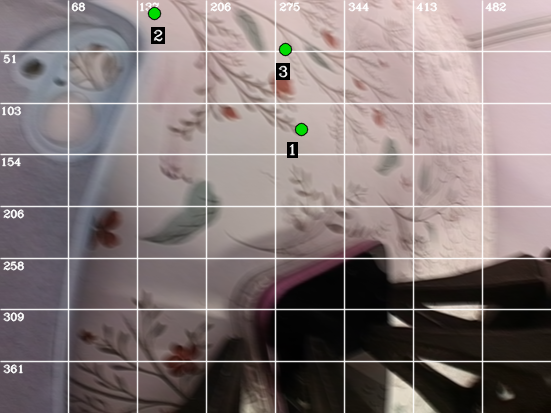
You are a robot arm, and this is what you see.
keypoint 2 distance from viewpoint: 8.0 cm
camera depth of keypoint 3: 11.7 cm
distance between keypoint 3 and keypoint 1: 3.7 cm
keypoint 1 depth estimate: 12.1 cm
